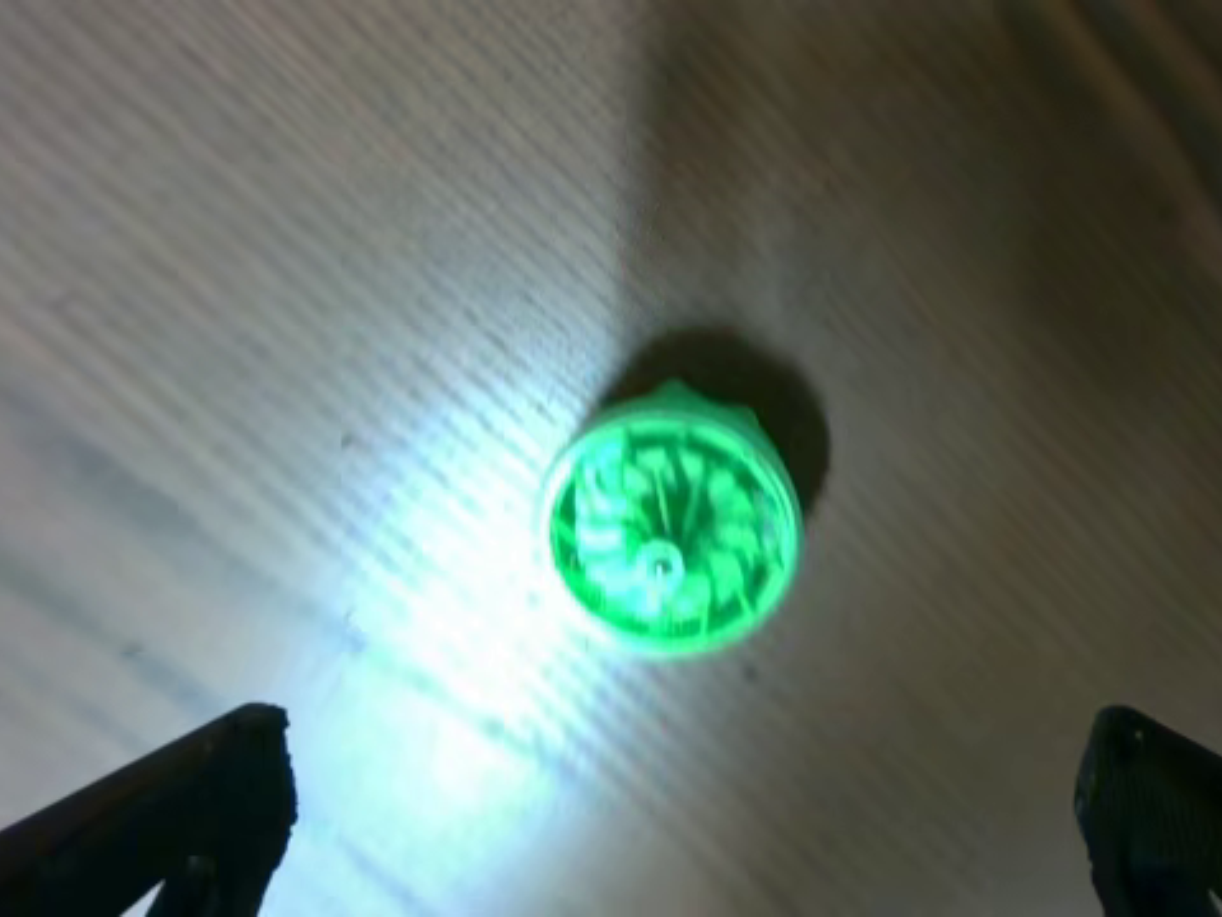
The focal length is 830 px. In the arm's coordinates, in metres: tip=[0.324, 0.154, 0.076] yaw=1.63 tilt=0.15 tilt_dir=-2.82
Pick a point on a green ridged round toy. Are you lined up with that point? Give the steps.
Green ridged round toy: at (670, 495)
Going straight down, the gripper lands at: (682, 530)
Gap right in the picture ≈ -0.003 m
Gap up in the picture ≈ 0.006 m
Picture right, in the arm's axes = (cos(yaw), sin(yaw)) = (cos(1.63), sin(1.63)) = (-0.059, 0.998)
Picture up, in the arm's axes = (-sin(yaw), cos(yaw)) = (-0.998, -0.059)
Move = gap right × picture right + gap up × picture up = -0.003 × (-0.059, 0.998) + 0.006 × (-0.998, -0.059) = (-0.006, -0.003) m
Target = tip + move = (0.324, 0.154) + (-0.006, -0.003) = (0.318, 0.151) m
Distance to move = √((-0.006)² + (-0.003)²) = 0.007 m
Lined up (within 0.02 m)? 0.007 < 0.02, so yes
